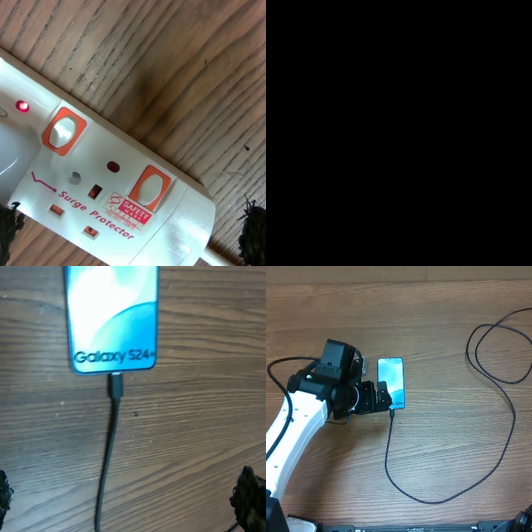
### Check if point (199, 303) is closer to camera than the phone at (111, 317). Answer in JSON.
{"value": false}

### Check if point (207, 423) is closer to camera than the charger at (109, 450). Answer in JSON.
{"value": false}

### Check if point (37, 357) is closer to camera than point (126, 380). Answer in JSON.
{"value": true}

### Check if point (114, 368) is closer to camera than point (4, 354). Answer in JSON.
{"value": false}

